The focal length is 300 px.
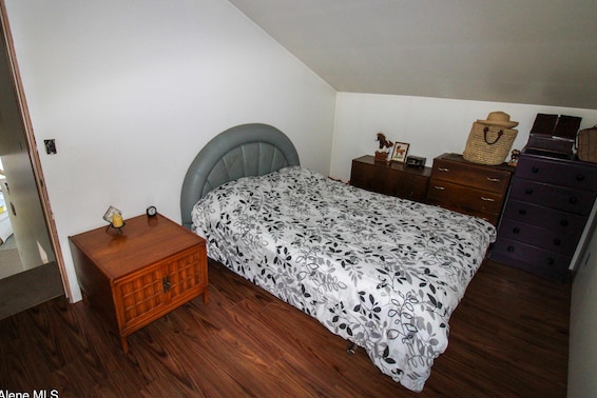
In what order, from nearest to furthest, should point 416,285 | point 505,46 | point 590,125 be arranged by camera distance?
1. point 416,285
2. point 505,46
3. point 590,125

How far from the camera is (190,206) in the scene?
262 centimetres

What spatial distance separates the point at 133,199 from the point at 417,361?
220 centimetres

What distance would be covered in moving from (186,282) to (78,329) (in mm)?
754

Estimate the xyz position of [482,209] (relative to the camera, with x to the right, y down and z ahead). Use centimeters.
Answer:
(176, 9, 297)

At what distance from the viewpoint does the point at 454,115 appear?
327 cm

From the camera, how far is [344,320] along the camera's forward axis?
186cm

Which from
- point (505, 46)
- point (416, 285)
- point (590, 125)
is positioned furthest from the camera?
point (590, 125)

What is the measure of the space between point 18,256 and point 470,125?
7.67 metres

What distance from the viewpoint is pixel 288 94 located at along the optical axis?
10.8 ft

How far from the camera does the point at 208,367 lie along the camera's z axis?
1.79m

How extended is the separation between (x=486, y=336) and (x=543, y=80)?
1.97 m

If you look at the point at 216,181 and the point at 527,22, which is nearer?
the point at 527,22

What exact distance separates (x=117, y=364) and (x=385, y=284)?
1629 mm

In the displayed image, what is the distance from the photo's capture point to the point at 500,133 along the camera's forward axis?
2782 mm

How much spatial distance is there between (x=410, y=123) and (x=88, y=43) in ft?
10.4

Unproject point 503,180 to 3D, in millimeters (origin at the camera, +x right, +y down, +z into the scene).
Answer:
(1863, -171, 2823)

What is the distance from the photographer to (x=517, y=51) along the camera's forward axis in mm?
2083

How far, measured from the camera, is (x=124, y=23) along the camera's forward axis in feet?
6.32

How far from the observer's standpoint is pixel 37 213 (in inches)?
101

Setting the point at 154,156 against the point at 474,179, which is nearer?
the point at 154,156

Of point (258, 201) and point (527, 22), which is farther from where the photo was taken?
point (258, 201)

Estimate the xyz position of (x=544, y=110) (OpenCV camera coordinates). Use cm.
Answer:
(224, -82, 283)
